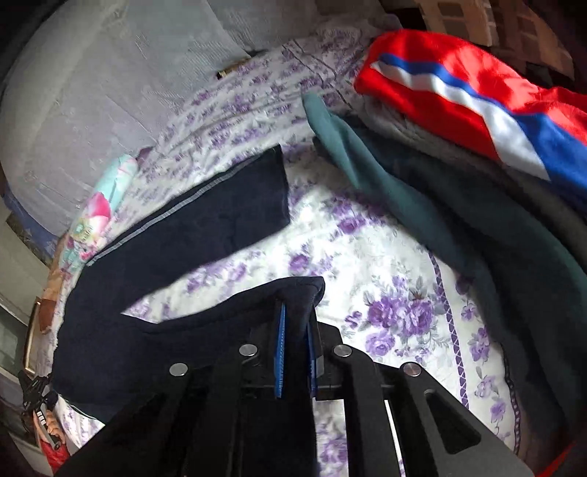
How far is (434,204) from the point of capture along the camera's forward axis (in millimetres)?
130

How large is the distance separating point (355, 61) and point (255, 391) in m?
0.55

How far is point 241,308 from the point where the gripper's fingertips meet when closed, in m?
0.05

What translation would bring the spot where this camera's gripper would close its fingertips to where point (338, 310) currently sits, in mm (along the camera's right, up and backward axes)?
(25, 0, -4)

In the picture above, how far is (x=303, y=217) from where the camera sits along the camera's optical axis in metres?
0.19

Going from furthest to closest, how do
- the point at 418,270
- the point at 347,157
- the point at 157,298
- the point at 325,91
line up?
the point at 325,91 > the point at 157,298 > the point at 347,157 > the point at 418,270

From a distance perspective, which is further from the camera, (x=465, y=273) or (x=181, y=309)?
(x=181, y=309)

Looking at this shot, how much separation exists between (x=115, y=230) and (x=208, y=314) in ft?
1.77

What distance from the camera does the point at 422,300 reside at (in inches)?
4.47

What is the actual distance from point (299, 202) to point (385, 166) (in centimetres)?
8.4

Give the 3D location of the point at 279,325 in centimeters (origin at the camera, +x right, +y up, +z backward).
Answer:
(-0.7, -3.3, -9.5)

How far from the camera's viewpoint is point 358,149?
0.542 ft

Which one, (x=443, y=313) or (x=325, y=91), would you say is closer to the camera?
(x=443, y=313)

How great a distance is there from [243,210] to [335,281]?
0.436ft

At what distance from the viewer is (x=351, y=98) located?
0.29 m

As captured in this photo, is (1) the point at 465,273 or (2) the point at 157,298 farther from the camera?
(2) the point at 157,298

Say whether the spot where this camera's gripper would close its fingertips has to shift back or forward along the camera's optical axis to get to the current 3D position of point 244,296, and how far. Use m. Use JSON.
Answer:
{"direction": "forward", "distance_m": 0.035}

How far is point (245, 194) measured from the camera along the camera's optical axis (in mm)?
247

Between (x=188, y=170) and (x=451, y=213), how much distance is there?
1.523 ft

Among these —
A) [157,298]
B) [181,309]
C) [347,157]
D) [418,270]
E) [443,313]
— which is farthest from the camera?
[157,298]

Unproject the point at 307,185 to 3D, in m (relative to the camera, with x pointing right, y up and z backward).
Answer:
(0.012, 0.063, -0.214)

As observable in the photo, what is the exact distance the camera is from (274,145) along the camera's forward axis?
0.30m

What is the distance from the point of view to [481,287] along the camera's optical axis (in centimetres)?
9.5

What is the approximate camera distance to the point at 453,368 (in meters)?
0.08

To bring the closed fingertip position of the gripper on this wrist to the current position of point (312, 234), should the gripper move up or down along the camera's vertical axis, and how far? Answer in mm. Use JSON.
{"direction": "up", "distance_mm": 49}

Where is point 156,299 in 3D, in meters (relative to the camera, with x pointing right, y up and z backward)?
(-0.162, -0.058, -0.225)

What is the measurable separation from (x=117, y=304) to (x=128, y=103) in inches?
28.06
